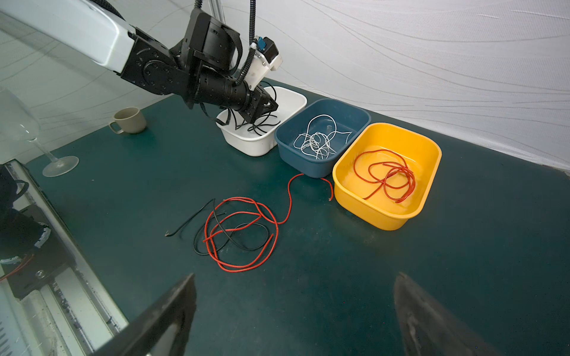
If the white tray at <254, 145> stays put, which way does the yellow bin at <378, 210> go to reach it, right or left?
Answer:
left
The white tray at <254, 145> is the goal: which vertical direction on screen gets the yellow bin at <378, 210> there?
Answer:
up
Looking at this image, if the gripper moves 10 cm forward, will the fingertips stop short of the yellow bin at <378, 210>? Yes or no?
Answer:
Yes
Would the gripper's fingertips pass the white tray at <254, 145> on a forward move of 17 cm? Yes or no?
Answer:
No
